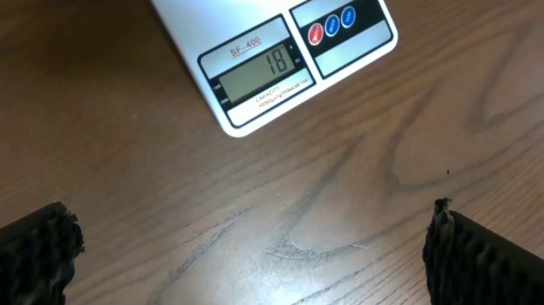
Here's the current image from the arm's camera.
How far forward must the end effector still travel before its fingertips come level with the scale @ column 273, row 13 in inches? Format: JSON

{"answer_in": 7.3}

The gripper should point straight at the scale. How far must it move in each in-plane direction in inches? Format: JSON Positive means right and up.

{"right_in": 0.5, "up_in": 0.5}

